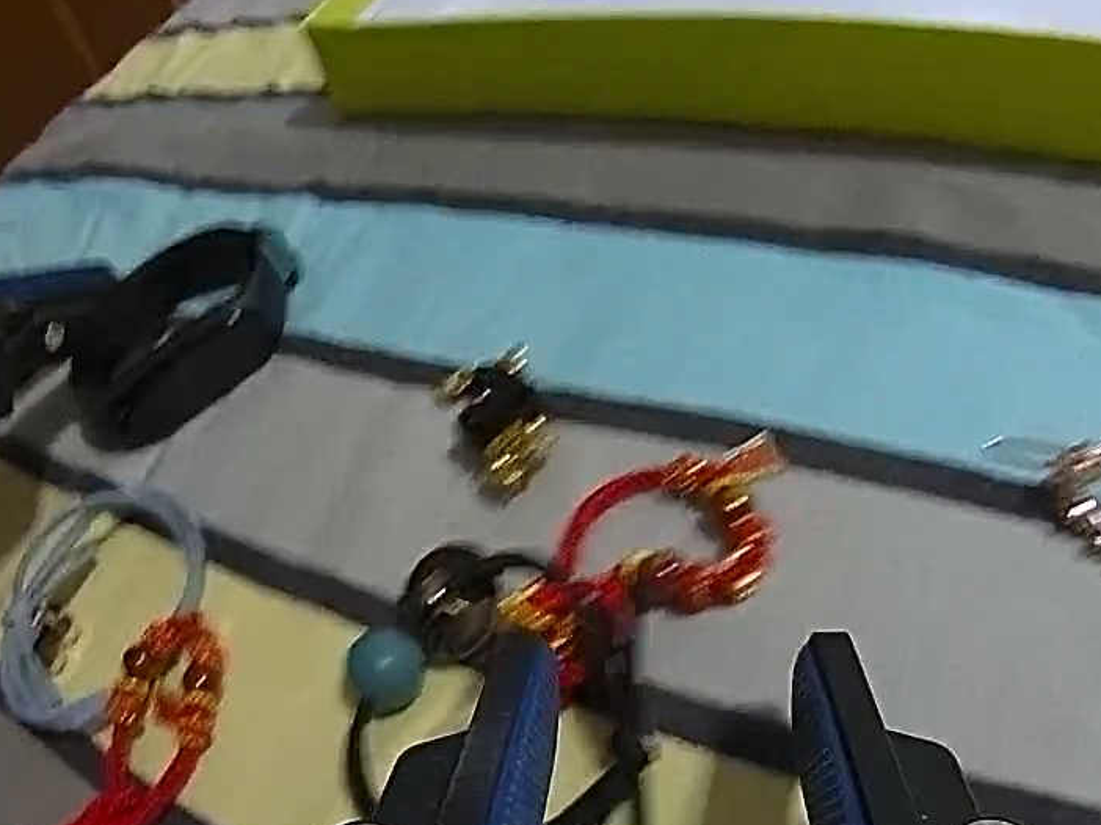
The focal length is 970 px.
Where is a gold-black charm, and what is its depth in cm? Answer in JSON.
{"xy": [502, 413], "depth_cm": 17.4}
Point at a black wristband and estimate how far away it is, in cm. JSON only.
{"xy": [188, 350], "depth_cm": 20.3}
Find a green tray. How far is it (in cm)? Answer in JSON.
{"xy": [832, 83], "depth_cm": 20.5}
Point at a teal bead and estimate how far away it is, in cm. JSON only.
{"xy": [385, 672], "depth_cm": 14.8}
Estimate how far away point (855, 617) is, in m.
0.145
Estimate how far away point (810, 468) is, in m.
0.164
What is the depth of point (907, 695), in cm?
13.5
